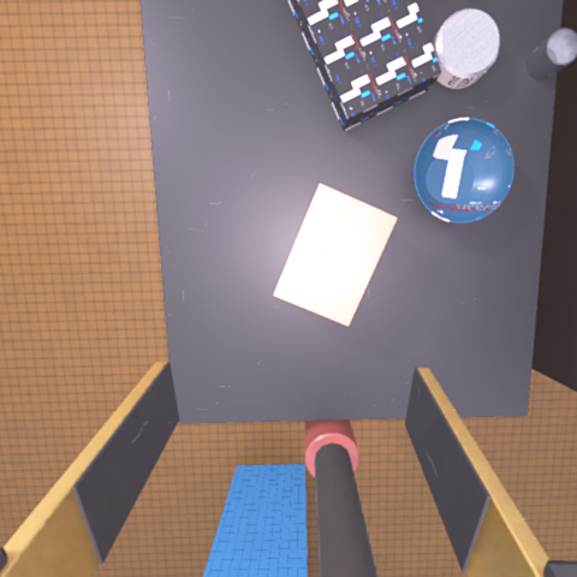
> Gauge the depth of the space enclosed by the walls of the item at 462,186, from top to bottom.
around 3.9 centimeters
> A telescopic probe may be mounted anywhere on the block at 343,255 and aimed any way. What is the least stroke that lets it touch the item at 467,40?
around 20.9 centimeters
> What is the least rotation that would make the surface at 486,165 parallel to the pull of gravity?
around 47°
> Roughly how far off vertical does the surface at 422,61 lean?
around 90°
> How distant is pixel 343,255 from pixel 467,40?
around 32.9 centimeters
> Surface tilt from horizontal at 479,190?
around 40°
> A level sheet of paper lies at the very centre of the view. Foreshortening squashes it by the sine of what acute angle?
around 82°
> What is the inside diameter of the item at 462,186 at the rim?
around 13.4 centimeters
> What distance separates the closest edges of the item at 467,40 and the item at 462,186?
around 5.7 centimeters
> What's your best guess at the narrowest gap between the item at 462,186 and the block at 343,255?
around 4.7 centimeters
